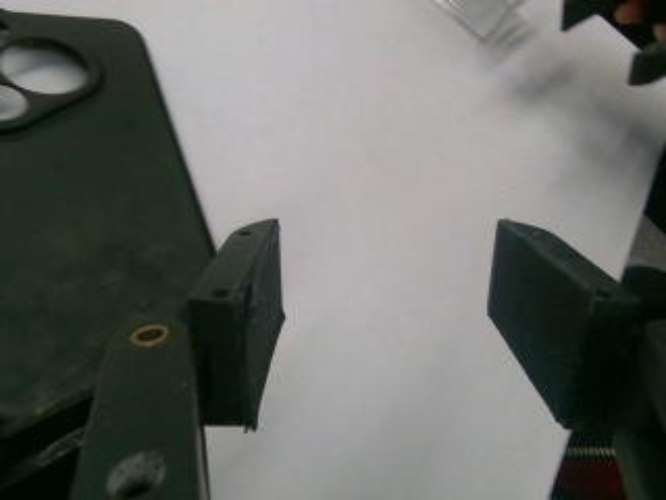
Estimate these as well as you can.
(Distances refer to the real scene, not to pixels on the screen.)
pixel [288, 315] → pixel [136, 55] length: 5 inches
pixel [100, 303] distance from viewpoint: 6 inches
which nearer pixel [136, 55] or pixel [388, 94]: Pixel [136, 55]
